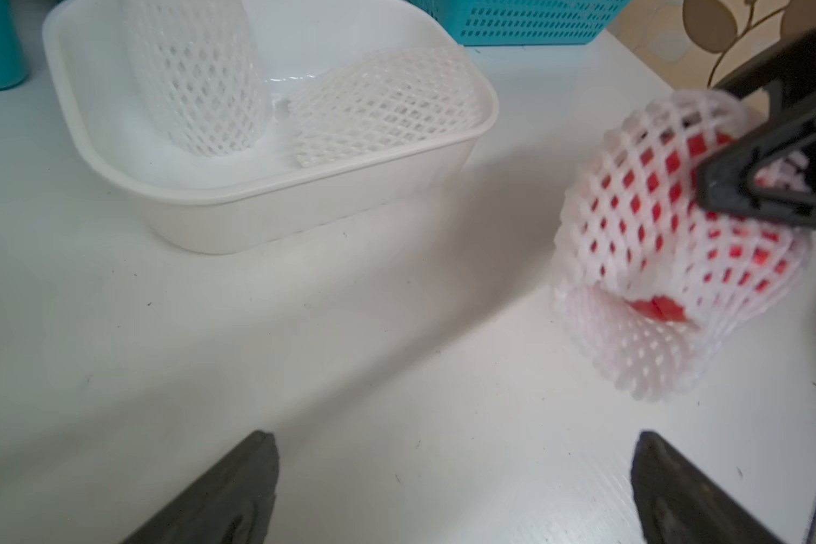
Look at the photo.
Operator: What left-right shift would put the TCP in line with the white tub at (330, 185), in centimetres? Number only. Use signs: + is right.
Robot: -7.1
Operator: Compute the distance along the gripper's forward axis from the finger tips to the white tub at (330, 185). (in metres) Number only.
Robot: 0.135
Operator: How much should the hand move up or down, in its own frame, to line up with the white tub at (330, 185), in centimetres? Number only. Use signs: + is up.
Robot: 2.2
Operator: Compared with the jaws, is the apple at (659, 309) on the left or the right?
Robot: right
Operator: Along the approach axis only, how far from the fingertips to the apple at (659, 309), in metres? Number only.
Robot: 0.051
